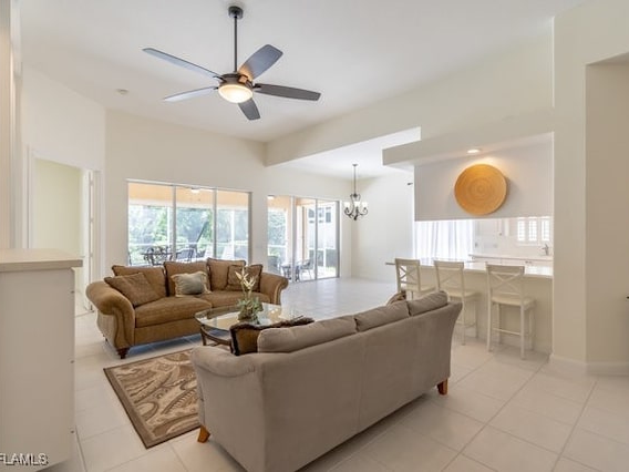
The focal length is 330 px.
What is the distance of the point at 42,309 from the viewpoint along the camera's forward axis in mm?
1755

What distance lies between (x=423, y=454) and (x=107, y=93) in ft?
19.7

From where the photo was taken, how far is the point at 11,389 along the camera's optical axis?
1687 millimetres

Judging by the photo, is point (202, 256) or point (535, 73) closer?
point (535, 73)

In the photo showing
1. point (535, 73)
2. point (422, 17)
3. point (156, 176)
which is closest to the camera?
point (422, 17)

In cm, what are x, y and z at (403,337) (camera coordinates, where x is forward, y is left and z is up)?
(229, -63, -72)

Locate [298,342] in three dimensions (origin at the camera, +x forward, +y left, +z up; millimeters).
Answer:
(1799, 85, -587)

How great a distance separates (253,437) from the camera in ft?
5.70

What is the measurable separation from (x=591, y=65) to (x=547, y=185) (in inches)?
50.9

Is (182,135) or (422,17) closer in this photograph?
(422,17)

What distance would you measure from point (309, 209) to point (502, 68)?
604 centimetres

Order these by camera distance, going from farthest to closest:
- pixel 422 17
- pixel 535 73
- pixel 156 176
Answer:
pixel 156 176 > pixel 535 73 > pixel 422 17

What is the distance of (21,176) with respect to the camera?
3910mm

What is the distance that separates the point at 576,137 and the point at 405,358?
9.12 feet

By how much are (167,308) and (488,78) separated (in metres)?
4.96

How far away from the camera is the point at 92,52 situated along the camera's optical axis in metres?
3.95

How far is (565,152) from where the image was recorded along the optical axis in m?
3.22

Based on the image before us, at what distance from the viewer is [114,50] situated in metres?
3.90

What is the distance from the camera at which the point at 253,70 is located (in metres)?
3.04

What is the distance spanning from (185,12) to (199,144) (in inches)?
148

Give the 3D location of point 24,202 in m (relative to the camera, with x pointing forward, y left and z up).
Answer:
(4.27, 3.67, 0.43)

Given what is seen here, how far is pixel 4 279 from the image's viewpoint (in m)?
1.66

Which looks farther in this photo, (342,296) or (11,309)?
(342,296)
